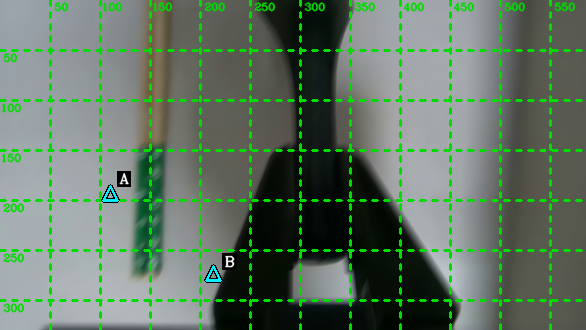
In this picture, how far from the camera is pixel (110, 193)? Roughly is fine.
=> 17 cm
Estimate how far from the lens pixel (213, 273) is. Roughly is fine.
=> 18 cm
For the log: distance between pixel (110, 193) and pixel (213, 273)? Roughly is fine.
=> 7 cm
